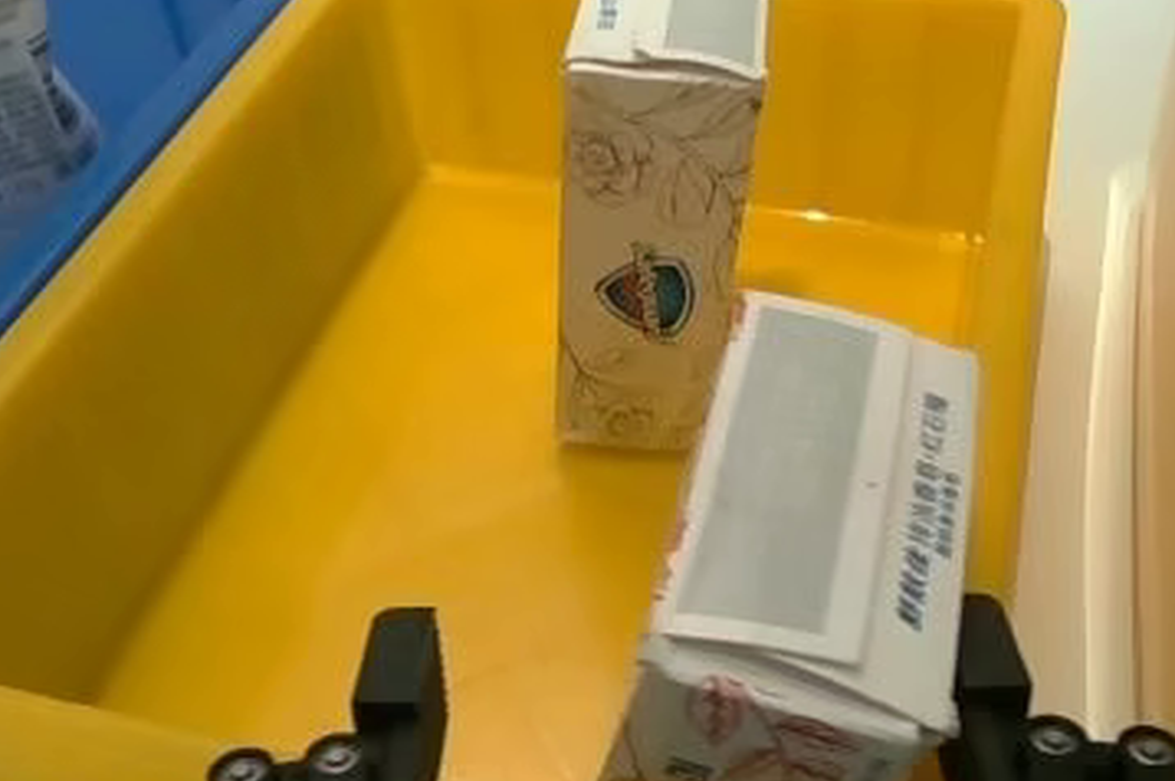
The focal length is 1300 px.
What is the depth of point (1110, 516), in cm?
27.9
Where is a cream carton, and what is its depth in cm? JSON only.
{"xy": [658, 175], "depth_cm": 21.7}
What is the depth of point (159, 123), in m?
0.265
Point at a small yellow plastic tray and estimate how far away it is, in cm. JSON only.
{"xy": [4, 569], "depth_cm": 22.2}
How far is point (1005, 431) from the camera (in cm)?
21.2
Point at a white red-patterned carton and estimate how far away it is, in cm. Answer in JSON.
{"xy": [805, 575], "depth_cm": 14.7}
